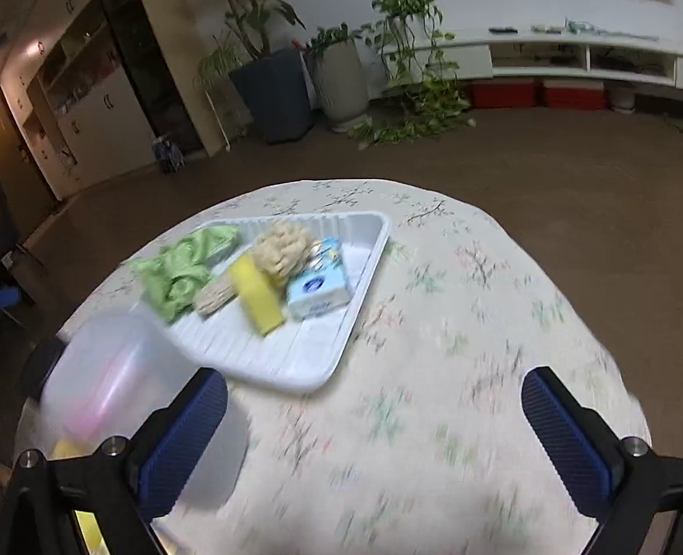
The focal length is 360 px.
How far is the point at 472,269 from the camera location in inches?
11.71

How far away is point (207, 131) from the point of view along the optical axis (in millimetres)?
2287

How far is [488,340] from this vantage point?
0.800 ft

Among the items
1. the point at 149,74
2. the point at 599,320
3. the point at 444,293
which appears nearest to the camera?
the point at 444,293

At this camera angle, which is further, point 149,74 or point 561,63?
point 149,74

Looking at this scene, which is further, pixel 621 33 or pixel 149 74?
pixel 149 74

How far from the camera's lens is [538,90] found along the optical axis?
144.6cm

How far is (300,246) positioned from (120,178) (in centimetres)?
361.1

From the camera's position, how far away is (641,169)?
0.950 metres

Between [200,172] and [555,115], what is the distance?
2.140 meters

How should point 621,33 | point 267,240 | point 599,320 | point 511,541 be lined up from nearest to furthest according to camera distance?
point 511,541 < point 267,240 < point 599,320 < point 621,33

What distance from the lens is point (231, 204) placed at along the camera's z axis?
0.536m

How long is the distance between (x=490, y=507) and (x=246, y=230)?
385mm

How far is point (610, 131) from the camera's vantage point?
1.169 m

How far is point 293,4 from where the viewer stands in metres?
1.601

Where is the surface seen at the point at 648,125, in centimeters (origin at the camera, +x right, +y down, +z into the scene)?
(144.7, -72.8, 112.5)

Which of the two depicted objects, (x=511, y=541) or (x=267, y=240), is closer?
(x=511, y=541)

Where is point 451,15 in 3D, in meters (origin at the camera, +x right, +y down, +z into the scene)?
(0.537, -1.360, 1.431)

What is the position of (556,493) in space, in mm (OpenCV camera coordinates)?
(119, 126, 150)

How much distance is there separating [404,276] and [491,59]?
166.0 cm

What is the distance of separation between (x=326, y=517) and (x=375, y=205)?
0.328 meters

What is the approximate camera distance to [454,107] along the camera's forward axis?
1.505 meters

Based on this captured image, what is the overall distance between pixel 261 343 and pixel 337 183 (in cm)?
26.1
